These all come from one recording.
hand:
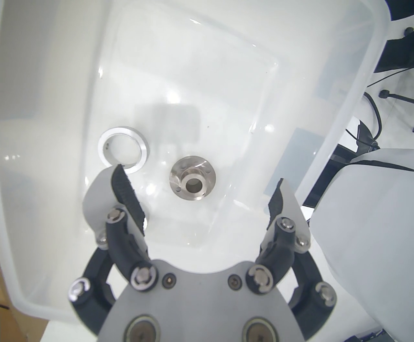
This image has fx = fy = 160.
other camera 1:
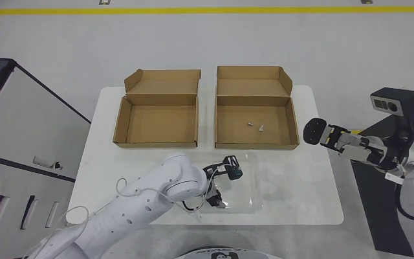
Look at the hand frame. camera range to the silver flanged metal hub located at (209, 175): 190 millimeters
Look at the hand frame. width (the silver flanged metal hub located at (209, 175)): 57 millimeters
